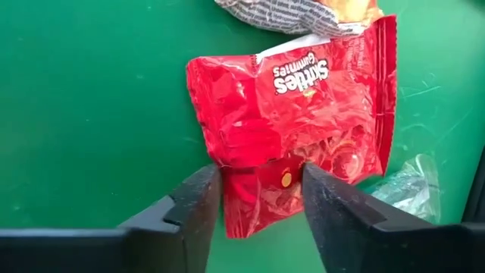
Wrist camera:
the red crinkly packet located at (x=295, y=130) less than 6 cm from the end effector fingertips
yes
